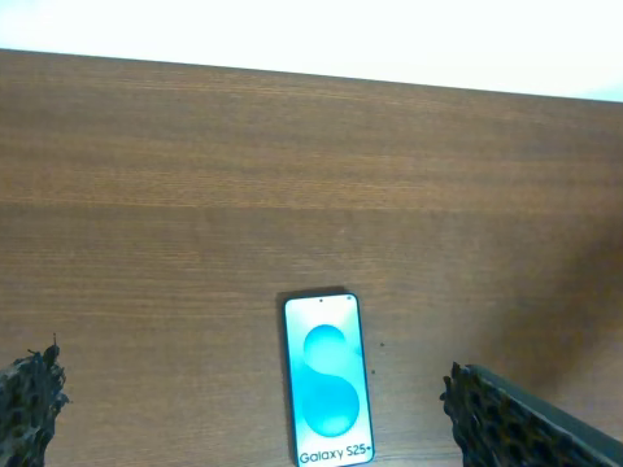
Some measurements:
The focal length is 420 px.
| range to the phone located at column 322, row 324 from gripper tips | 318 mm |
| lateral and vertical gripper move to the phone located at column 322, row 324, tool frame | 58 mm to the right and 183 mm down |
